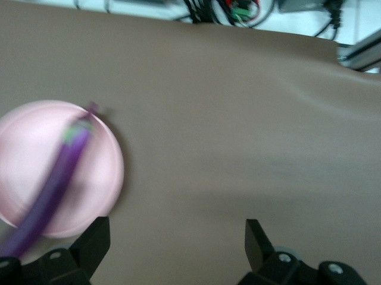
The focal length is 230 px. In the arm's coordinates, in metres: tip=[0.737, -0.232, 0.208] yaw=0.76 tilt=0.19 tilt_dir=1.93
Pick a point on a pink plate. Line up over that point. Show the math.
Pink plate: at (30, 136)
Going straight down, the gripper lands at: (177, 194)
Error right in the image ≈ -0.226 m
Error up in the image ≈ 0.095 m
Image right, in the arm's axes = (cos(yaw), sin(yaw)) = (cos(0.76), sin(0.76)) = (0.725, 0.689)
Image up, in the arm's axes = (-sin(yaw), cos(yaw)) = (-0.689, 0.725)
Move = error right × image right + error up × image up = -0.226 × (0.725, 0.689) + 0.095 × (-0.689, 0.725) = (-0.229, -0.087) m
Goal = tip + move = (0.737, -0.232) + (-0.229, -0.087) = (0.508, -0.319) m
Length of the move = √((-0.229)² + (-0.087)²) = 0.245 m
Lined up before the move (within 0.02 m)? 0.245 ≥ 0.02, so no
